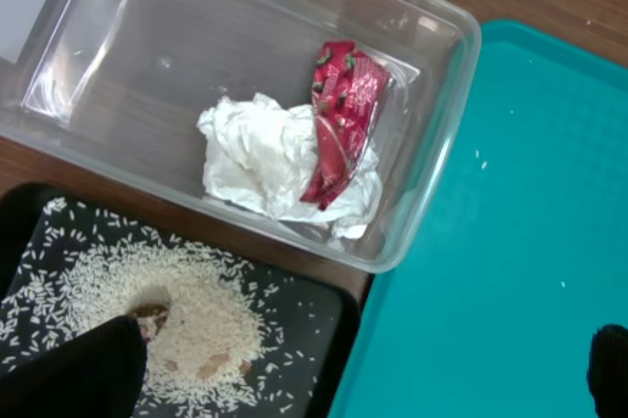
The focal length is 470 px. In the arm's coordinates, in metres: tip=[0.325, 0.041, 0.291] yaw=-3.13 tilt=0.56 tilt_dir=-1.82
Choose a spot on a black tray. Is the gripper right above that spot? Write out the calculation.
Black tray: pixel (15, 227)
Going straight down, the gripper lands at: (313, 253)
Gap right in the picture ~ -0.224 m
Gap up in the picture ~ 0.015 m
Picture right, in the arm's axes = (cos(yaw), sin(yaw)) = (cos(-3.13), sin(-3.13)) = (-1.000, -0.012)
Picture up, in the arm's axes = (-sin(yaw), cos(yaw)) = (0.012, -1.000)
Move = gap right * picture right + gap up * picture up = -0.224 * (-1.000, -0.012) + 0.015 * (0.012, -1.000) = (0.224, -0.012) m
Goal = tip + move = (0.325, 0.041) + (0.224, -0.012) = (0.549, 0.029) m
Distance to move = sqrt(0.224**2 + (-0.012)**2) = 0.224 m
Lined up (within 0.02 m)? 0.224 >= 0.02, so no
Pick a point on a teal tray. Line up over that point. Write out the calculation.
Teal tray: pixel (574, 239)
Going straight down, the gripper lands at: (313, 253)
Gap right in the picture ~ 0.234 m
Gap up in the picture ~ 0.008 m
Picture right, in the arm's axes = (cos(yaw), sin(yaw)) = (cos(-3.13), sin(-3.13)) = (-1.000, -0.012)
Picture up, in the arm's axes = (-sin(yaw), cos(yaw)) = (0.012, -1.000)
Move = gap right * picture right + gap up * picture up = 0.234 * (-1.000, -0.012) + 0.008 * (0.012, -1.000) = (-0.234, -0.011) m
Goal = tip + move = (0.325, 0.041) + (-0.234, -0.011) = (0.091, 0.030) m
Distance to move = sqrt((-0.234)**2 + (-0.011)**2) = 0.234 m
Lined up to begin with (within 0.02 m)? 0.234 >= 0.02, so no
